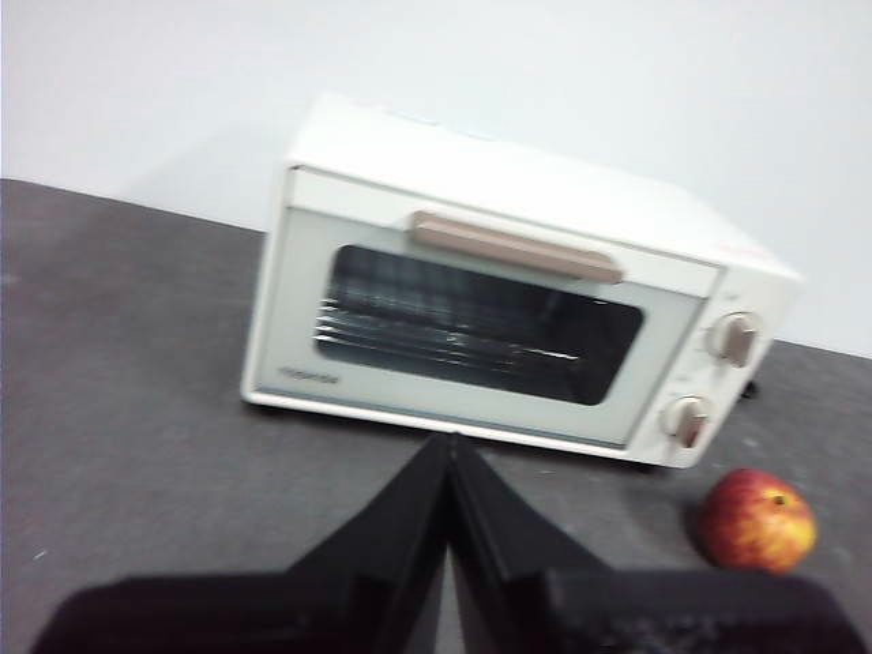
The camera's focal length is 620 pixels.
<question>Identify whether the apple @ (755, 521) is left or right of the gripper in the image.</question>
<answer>right</answer>
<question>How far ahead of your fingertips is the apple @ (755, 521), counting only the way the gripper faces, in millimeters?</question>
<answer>around 242 millimeters</answer>
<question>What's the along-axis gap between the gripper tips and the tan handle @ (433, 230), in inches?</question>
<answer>around 9 inches</answer>
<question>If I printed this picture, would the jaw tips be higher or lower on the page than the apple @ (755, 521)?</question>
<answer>higher</answer>
